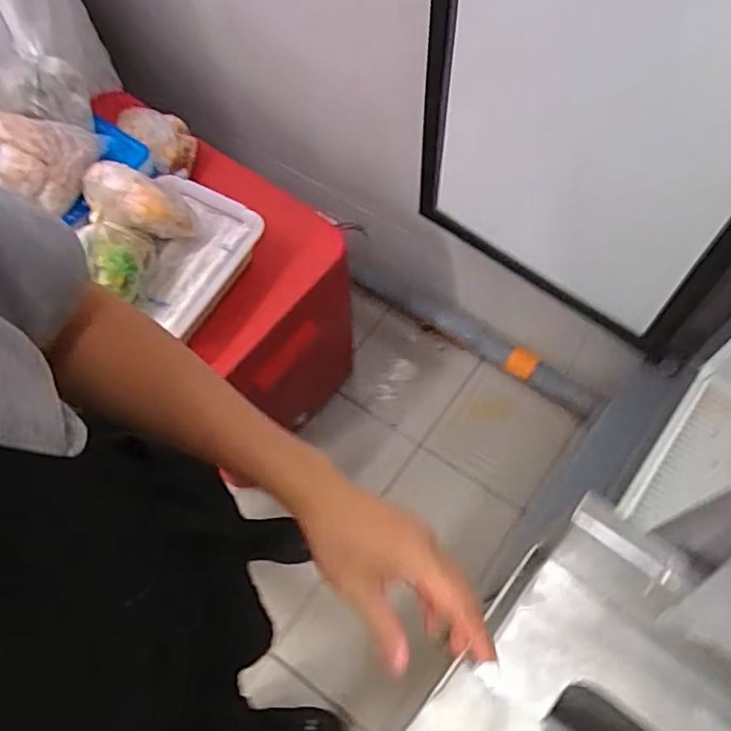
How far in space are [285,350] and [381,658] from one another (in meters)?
0.710

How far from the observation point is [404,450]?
155.4 centimetres

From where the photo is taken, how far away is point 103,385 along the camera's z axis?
0.393 meters

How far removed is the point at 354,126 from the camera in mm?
1634

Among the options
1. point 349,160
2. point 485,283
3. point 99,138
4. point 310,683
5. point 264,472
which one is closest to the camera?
point 264,472

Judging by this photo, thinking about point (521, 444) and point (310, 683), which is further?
point (521, 444)

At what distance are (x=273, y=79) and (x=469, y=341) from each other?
82.7 cm

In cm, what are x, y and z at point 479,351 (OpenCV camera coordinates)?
(29.5, -3.4, 157.2)

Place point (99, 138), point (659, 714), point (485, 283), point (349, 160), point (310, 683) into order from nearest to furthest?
point (659, 714) → point (99, 138) → point (310, 683) → point (485, 283) → point (349, 160)

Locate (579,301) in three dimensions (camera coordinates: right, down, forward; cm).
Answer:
(39.2, -11.6, 111.7)

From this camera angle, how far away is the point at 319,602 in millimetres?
1382

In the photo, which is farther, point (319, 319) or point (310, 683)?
point (310, 683)

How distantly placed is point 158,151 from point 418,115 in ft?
2.283

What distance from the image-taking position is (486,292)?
149.6 cm

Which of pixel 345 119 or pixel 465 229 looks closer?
pixel 465 229

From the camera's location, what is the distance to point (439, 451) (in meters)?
1.545

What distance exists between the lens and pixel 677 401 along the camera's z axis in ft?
3.284

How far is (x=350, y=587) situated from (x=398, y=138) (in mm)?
1399

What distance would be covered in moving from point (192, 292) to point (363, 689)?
35.88 inches

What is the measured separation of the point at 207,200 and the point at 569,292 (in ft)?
2.189

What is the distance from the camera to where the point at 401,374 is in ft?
5.413

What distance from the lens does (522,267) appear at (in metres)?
1.147

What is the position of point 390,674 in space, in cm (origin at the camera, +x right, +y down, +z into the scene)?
(5.5, 67.3, 127.9)
